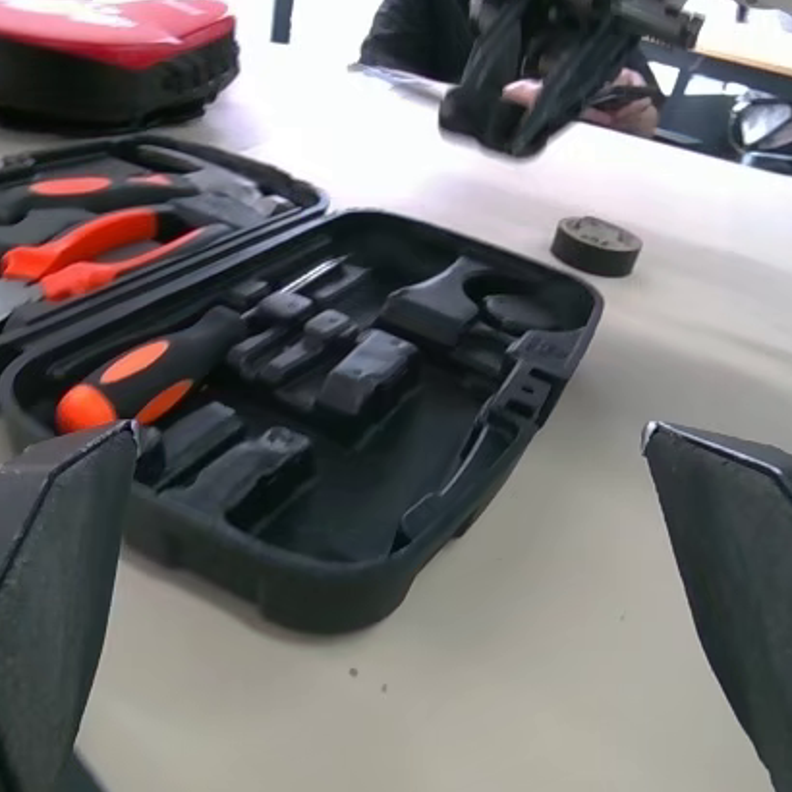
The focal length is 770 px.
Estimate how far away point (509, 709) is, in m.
0.18
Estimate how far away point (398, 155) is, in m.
0.58
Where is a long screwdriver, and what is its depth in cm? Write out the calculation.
Location: (145, 381)
Opposite edges: (143, 344), (177, 405)
Apparent size = √((177 - 143)² + (405 - 344)²) = 70 px
Actual size ≈ 2.3 cm
Distance from the camera = focal length · actual size / apparent size = 770 · 2.3 / 70 = 25.3 cm
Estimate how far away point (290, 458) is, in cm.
22.1
